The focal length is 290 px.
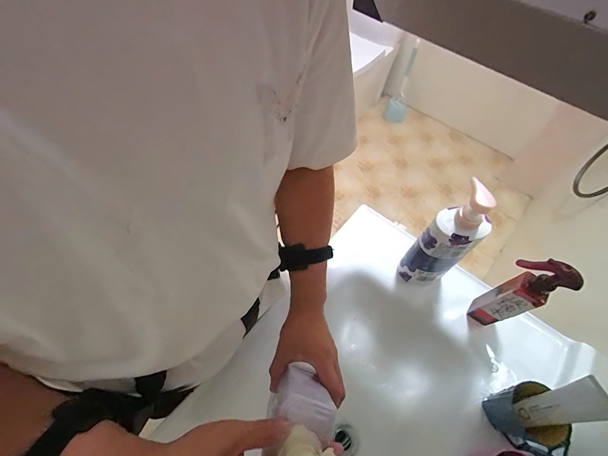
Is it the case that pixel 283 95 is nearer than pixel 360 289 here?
Yes

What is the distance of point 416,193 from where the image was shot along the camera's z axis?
169.0cm

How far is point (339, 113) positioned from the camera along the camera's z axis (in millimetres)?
332

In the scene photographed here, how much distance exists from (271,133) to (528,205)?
1.817m

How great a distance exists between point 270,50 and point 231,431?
310 mm

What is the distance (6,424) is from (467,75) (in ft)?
6.396

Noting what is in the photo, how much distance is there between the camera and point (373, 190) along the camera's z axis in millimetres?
1725

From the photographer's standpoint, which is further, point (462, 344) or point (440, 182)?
point (440, 182)

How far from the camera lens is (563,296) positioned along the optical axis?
139.0cm

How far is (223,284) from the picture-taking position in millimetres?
285

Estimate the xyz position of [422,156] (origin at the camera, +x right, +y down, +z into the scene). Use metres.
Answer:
(0.725, -0.435, 1.782)

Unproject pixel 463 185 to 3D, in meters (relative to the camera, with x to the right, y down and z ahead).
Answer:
(0.886, -0.235, 1.613)

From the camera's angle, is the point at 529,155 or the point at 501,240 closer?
the point at 529,155

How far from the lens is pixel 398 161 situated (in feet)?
5.882

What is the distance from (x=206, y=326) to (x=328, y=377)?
0.578ft

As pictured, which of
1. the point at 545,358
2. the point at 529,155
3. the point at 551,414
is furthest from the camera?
the point at 529,155

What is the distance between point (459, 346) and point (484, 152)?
5.400 feet

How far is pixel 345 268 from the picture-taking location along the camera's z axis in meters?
0.655

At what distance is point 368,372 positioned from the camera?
65.5 centimetres

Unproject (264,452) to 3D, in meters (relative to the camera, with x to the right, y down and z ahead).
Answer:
(-0.034, 0.194, 0.251)

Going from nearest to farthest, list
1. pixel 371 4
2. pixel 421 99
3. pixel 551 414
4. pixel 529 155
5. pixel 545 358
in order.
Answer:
pixel 371 4
pixel 551 414
pixel 545 358
pixel 529 155
pixel 421 99

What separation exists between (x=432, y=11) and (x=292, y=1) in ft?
0.654

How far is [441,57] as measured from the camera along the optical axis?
1.590 metres
